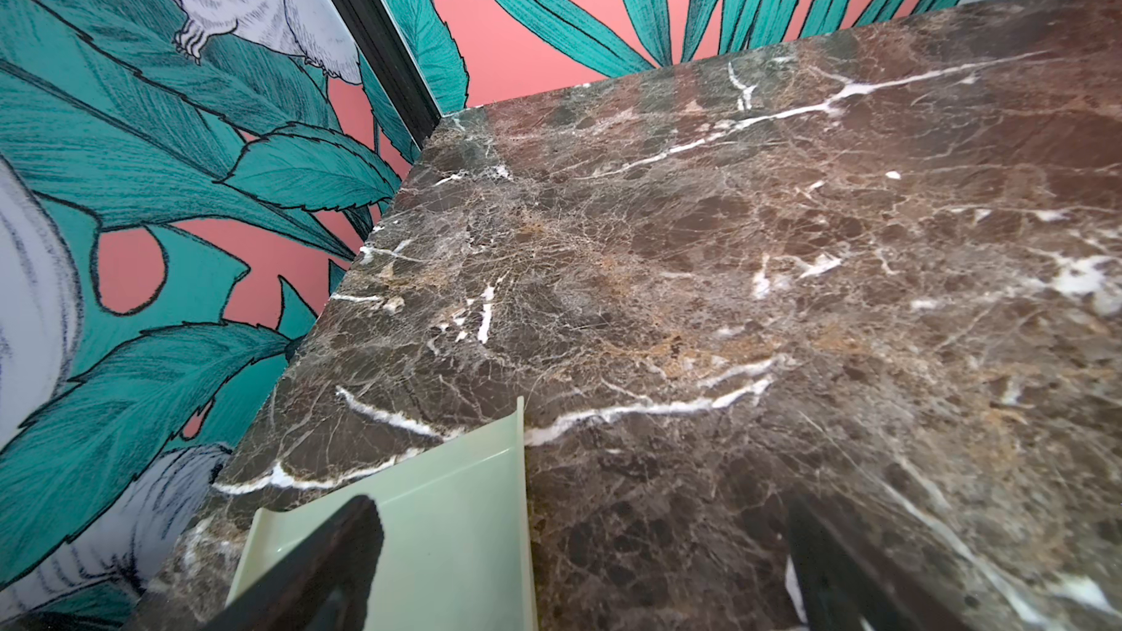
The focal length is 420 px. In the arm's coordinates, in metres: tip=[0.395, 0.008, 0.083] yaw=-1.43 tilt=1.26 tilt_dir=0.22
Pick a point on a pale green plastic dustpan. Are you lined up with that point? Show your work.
Pale green plastic dustpan: pixel (449, 606)
Going straight down, the gripper lands at: (628, 586)
Error right in the image: about -0.067 m
Error up in the image: about -0.002 m
Image right, in the arm's axes = (cos(yaw), sin(yaw)) = (cos(-1.43), sin(-1.43)) = (0.140, -0.990)
Image up, in the arm's axes = (-sin(yaw), cos(yaw)) = (0.990, 0.140)
Move = error right * image right + error up * image up = -0.067 * (0.140, -0.990) + (-0.002) * (0.990, 0.140) = (-0.011, 0.066) m
New position = tip + move = (0.395, 0.008) + (-0.011, 0.066) = (0.384, 0.074) m
Distance to move = sqrt((-0.011)^2 + 0.066^2) = 0.067 m
Lined up (within 0.02 m)? 0.067 >= 0.02, so no
